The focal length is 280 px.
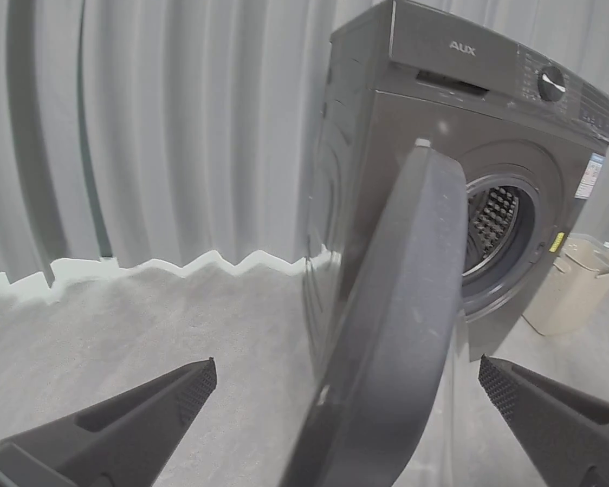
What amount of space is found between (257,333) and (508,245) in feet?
2.47

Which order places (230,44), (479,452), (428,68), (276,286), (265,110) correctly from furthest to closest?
(276,286) → (265,110) → (230,44) → (479,452) → (428,68)

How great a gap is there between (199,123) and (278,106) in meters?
0.26

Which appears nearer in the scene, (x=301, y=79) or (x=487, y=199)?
(x=487, y=199)

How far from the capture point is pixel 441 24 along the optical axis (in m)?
0.27

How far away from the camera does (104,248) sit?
3.169 ft

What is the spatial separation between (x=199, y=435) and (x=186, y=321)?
37.5 centimetres

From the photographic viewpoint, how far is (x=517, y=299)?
0.61 m

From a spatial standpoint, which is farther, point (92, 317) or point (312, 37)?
point (92, 317)

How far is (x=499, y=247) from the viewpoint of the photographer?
60.0 centimetres

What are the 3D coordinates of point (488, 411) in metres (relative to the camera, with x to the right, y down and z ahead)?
(0.508, 0.496, 0.634)

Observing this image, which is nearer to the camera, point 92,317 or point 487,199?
point 487,199

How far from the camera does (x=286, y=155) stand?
0.89m

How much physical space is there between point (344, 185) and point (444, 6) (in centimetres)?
74.1

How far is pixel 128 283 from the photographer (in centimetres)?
98.0

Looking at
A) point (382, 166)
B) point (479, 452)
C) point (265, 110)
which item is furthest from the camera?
point (265, 110)

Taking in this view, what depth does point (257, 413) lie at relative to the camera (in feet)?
2.13

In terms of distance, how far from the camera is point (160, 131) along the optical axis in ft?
2.56

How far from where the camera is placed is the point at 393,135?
0.35 metres

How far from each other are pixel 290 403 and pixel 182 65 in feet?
3.21

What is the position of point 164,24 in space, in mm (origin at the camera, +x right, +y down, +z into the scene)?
(-408, -593, 611)

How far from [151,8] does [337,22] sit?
532 millimetres

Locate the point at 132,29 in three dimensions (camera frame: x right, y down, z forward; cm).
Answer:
(-51.7, -59.6, 61.4)
